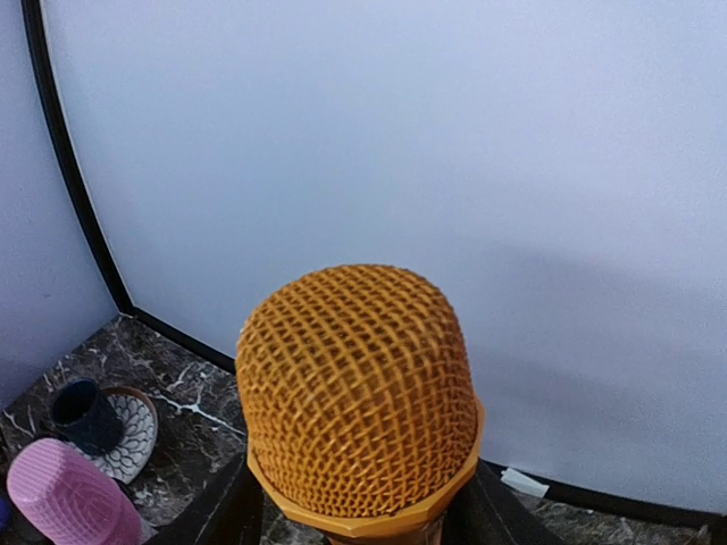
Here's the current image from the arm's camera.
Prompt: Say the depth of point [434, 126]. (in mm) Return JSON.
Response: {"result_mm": 267}

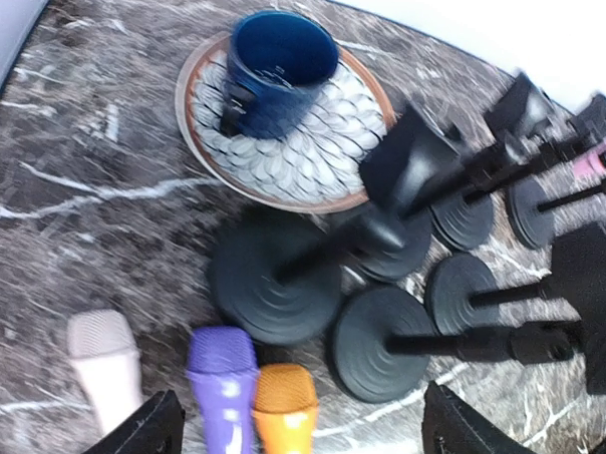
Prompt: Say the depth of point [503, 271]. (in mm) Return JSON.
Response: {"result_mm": 375}

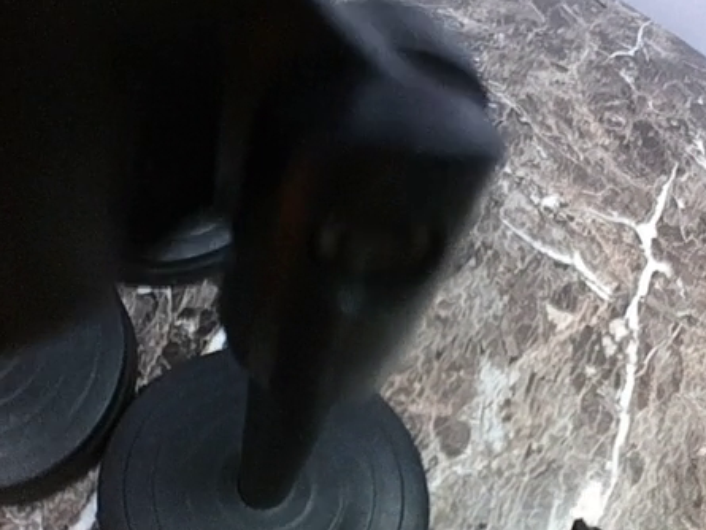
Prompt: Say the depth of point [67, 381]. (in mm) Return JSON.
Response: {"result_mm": 167}

